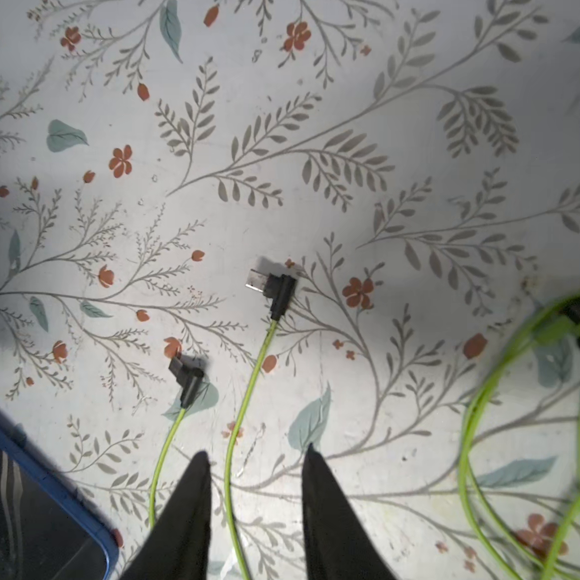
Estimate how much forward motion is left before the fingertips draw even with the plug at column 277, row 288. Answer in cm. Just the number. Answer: 7.2
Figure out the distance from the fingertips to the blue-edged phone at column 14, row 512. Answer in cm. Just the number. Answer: 19.1
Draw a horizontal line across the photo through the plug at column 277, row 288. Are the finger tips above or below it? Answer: below
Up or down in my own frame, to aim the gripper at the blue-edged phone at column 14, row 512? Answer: down
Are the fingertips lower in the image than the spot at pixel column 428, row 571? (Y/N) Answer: N
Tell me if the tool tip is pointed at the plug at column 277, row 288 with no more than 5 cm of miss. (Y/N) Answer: Y
